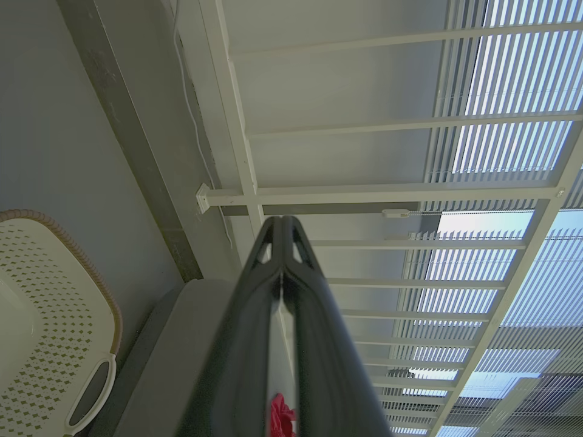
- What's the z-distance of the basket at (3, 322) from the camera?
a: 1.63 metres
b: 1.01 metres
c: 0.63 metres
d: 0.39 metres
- d: 0.39 metres
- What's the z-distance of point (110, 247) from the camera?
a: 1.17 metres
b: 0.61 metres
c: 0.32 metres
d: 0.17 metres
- b: 0.61 metres
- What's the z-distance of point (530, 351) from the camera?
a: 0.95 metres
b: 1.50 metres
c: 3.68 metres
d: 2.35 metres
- b: 1.50 metres
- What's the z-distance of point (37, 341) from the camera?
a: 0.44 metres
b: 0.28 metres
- a: 0.44 metres
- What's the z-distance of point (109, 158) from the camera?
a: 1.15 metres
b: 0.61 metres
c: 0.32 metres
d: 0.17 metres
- b: 0.61 metres
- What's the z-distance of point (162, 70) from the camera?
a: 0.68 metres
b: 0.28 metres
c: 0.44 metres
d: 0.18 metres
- a: 0.68 metres
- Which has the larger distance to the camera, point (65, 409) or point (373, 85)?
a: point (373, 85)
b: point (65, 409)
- a: point (373, 85)
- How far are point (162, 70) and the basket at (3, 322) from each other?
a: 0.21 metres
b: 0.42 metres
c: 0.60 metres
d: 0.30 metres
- c: 0.60 metres
